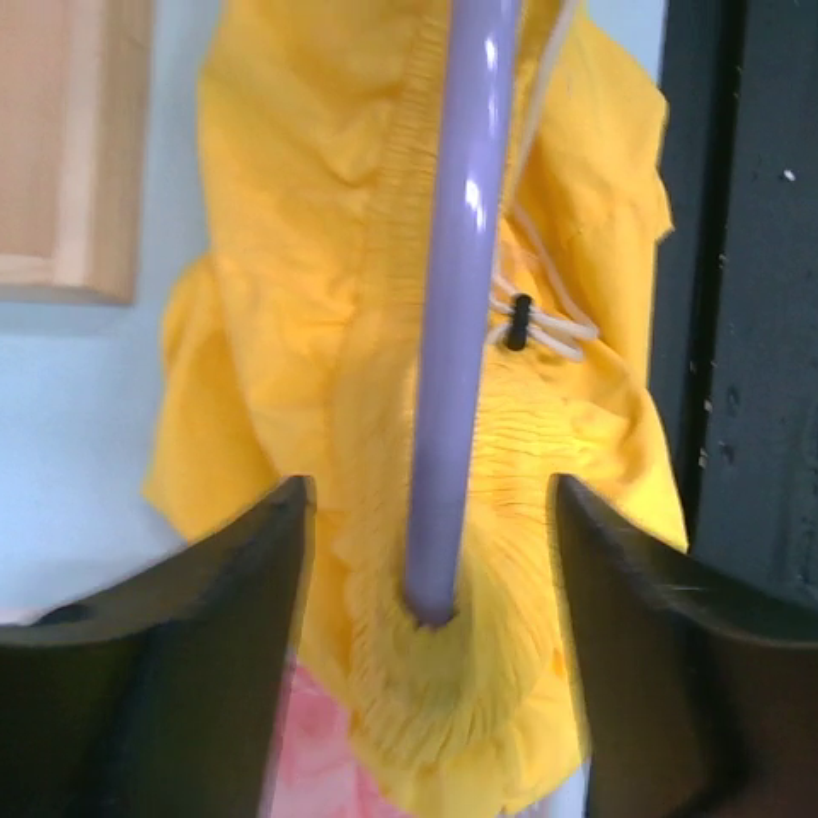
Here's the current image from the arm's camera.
Query: If the camera image were accidentally flipped horizontally once, which side of the gripper would the drawstring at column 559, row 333 be on, left or right?
Result: left
Query: If the photo is rotated 90 degrees clockwise, which ends up farther right: the lilac bar or the drawstring?
Result: the lilac bar
Query: Which would a tape measure from the camera show a smaller reading for, the lilac bar or the drawstring?
Result: the lilac bar
